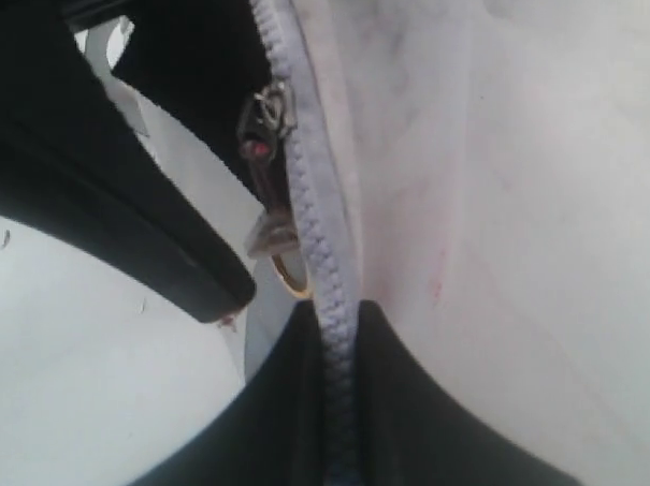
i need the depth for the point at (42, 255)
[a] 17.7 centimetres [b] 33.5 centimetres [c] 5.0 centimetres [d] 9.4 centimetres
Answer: [b] 33.5 centimetres
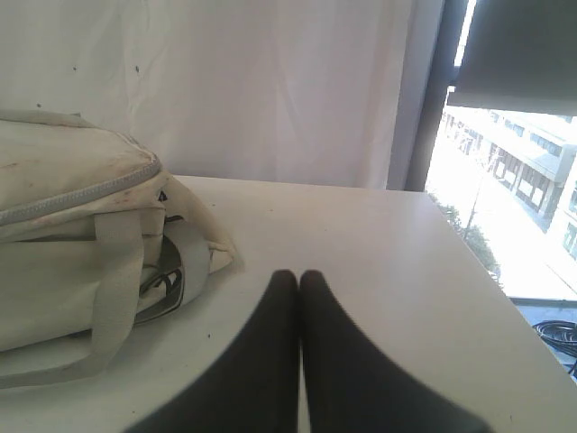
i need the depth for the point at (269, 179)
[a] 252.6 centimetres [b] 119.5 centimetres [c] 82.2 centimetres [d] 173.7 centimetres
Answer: [c] 82.2 centimetres
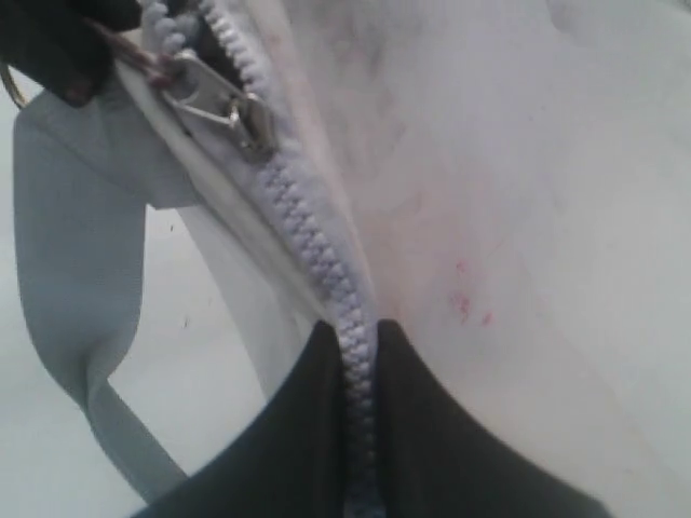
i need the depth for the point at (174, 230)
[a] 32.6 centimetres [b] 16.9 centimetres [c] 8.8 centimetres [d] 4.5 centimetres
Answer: [a] 32.6 centimetres
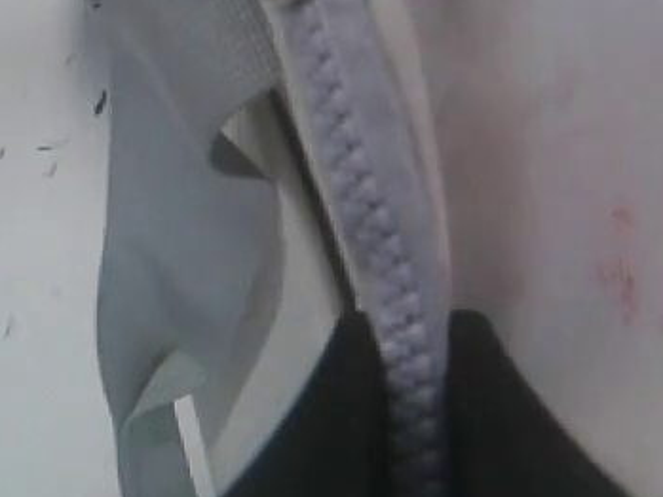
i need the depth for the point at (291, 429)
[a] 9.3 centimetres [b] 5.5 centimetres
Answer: [a] 9.3 centimetres
